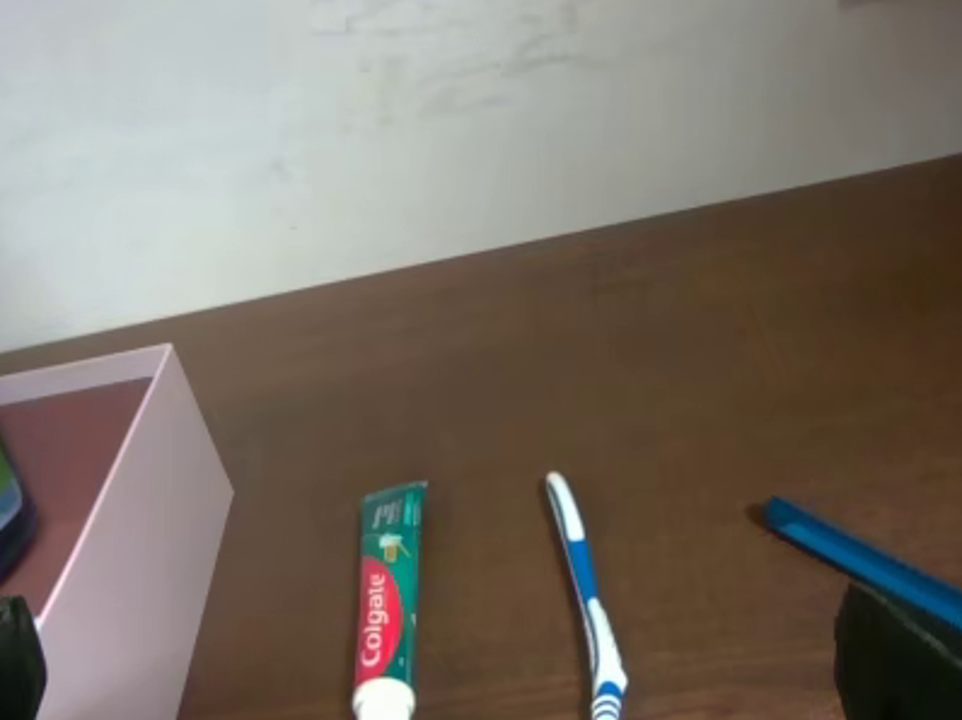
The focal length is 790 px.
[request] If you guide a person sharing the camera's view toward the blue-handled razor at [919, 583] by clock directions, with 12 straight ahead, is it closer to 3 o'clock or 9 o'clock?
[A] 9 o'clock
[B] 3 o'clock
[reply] [B]
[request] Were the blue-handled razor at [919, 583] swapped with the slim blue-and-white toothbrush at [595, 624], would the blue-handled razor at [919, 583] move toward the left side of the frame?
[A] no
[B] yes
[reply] [B]
